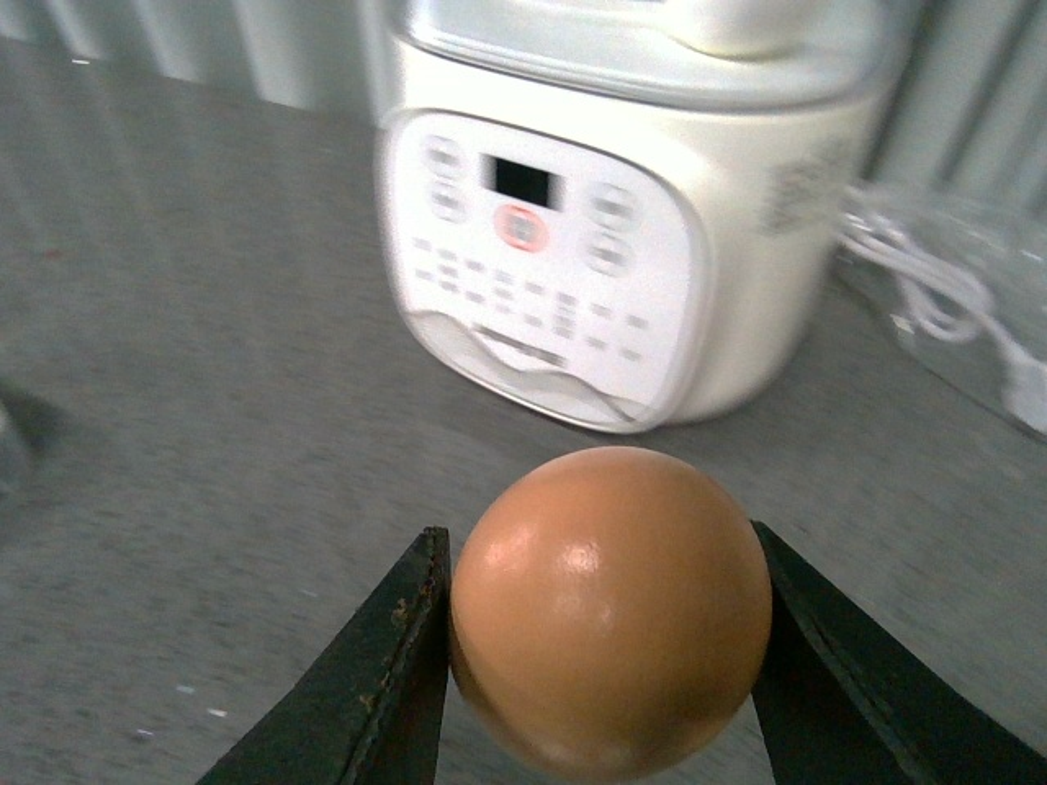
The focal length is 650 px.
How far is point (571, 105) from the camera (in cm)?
22.0
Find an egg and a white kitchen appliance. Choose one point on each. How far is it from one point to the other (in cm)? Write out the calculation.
Egg: pixel (612, 581), depth ≈ 7.6 cm
White kitchen appliance: pixel (609, 195), depth ≈ 22.6 cm
Offset in the image plane ≈ 9.4 cm
Depth offset = 22.6 - 7.6 = 15.0 cm
Straight-line distance = sqrt(offset in the image plane^2 + depth offset^2) = sqrt(9.4^2 + 15.0^2) = 17.7 cm
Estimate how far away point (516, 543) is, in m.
0.08
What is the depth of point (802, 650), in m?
0.08
